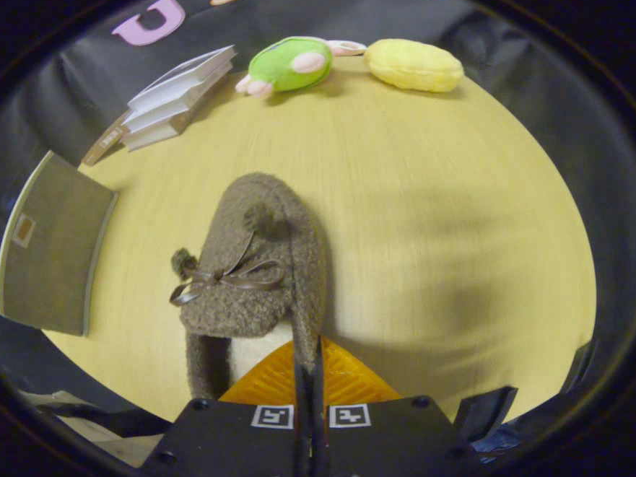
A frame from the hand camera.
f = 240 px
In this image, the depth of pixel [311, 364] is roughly 0.109 metres.
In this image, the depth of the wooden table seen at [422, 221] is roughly 0.214 metres.
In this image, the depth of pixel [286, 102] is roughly 0.338 metres.
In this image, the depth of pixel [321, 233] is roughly 0.223 metres.
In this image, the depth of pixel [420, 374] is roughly 0.155 metres.
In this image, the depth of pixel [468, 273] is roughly 0.186 metres.
